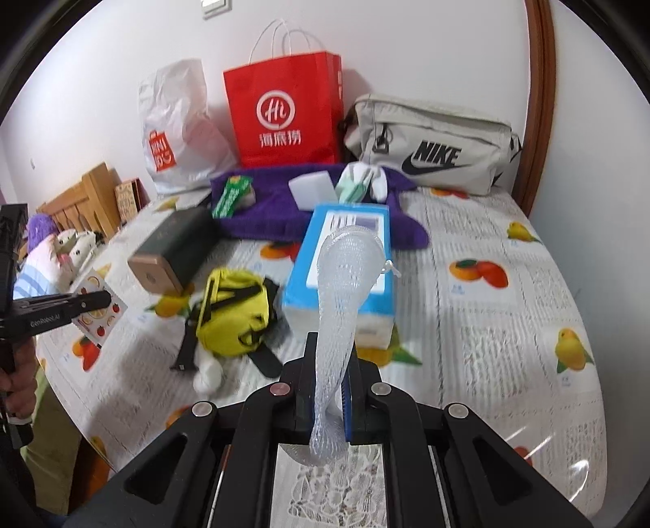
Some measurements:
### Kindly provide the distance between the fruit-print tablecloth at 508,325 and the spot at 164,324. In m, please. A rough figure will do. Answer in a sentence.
Measured point to point, the fruit-print tablecloth at 508,325 and the spot at 164,324 are 0.39m apart.

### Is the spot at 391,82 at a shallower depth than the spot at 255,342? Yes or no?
No

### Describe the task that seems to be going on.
A gripper seems to be holding a translucent, whitish item above a cluttered table.

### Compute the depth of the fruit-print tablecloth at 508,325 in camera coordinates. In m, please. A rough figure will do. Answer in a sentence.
From the lens, the fruit-print tablecloth at 508,325 is about 0.22m away.

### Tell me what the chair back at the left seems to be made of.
The chair back seems to be made of wood.

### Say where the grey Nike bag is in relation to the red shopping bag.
The grey Nike bag is next to the red shopping bag, on its right.

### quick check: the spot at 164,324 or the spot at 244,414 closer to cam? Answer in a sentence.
Looking at the spot at 164,324 and the spot at 244,414, what sits nearer the lens is the spot at 244,414.

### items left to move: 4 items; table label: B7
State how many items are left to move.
4 items

